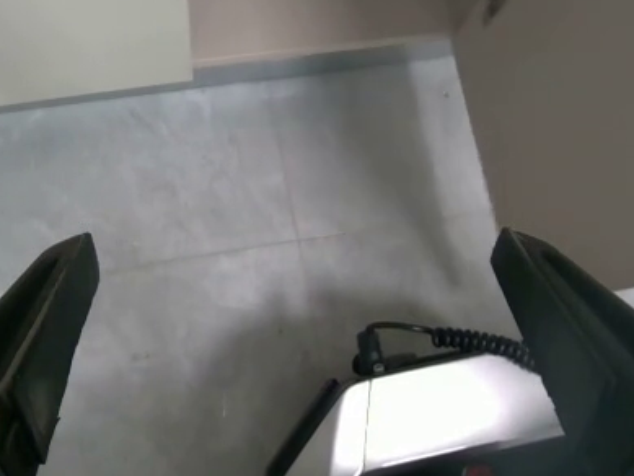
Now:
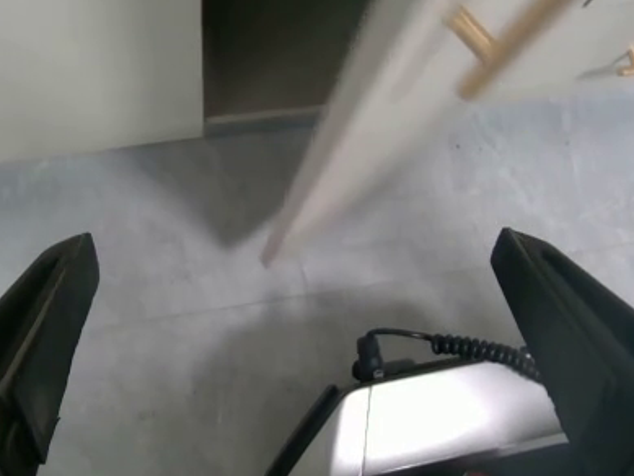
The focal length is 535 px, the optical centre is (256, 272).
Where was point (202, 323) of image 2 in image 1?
[195, 268]
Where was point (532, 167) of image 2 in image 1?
hidden
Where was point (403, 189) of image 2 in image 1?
[393, 137]
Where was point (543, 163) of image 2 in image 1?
hidden
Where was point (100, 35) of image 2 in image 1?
out of view
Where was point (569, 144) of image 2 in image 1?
hidden
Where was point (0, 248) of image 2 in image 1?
out of view
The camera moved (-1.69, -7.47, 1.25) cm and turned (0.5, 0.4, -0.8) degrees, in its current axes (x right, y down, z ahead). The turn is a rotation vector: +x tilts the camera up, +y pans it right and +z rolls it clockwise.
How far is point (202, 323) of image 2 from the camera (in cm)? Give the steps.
In image 1: (195, 268)
Lens distortion: small
With the camera's turn undone = (195, 268) rotated by (-0.5, -0.4, 0.8) degrees = (191, 272)
Parallax in y = 272 − 323 = -51 px
Pixels from centre = 272 − 272 = 0 px
Depth = (focal length × move down − pixels from centre × move ahead) ÷ parallax = (535 × (-7.47) − 0 × 1.25) ÷ (-51) = (-3996.45 − 0) ÷ (-51) = -3996.45 ÷ (-51) = 78.4 cm
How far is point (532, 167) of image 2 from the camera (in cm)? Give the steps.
In image 1: hidden, so can't triangulate
Depth ≈ 87.4 cm
